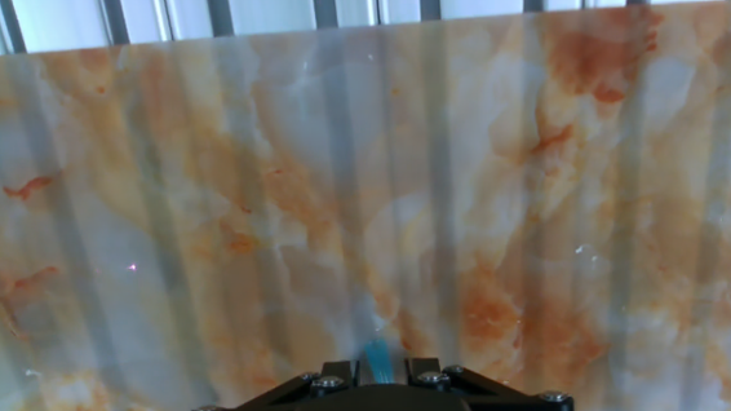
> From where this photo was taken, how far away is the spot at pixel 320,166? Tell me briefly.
That's 9.5 inches.
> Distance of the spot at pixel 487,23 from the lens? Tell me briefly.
Approximately 8.8 inches.
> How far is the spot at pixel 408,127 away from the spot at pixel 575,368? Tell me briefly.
It comes to 5.7 inches.
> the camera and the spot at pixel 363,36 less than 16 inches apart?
Yep.
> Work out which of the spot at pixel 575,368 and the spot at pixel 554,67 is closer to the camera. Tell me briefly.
The closer one is the spot at pixel 554,67.
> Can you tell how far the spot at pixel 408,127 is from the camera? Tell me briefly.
Approximately 9.3 inches.
